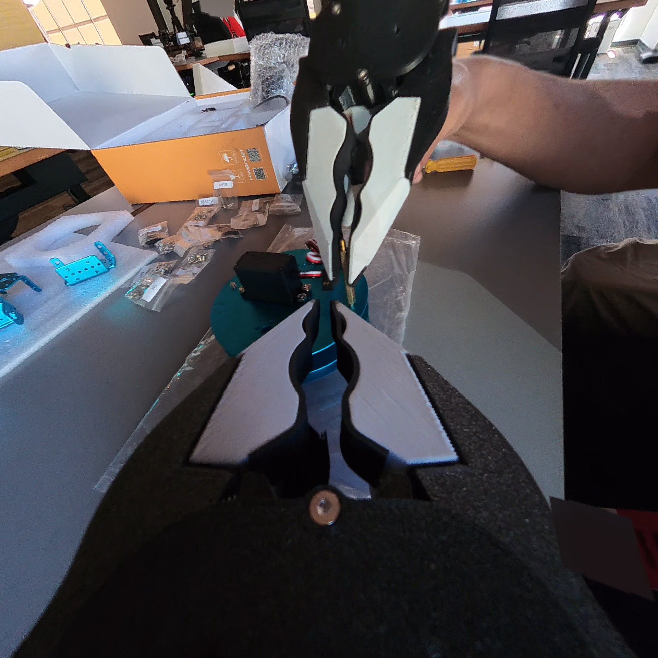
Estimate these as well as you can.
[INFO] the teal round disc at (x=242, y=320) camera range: 7.8 in
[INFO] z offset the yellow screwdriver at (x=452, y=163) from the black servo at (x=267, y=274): 8.3 in
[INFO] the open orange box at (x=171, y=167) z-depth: 16.5 in
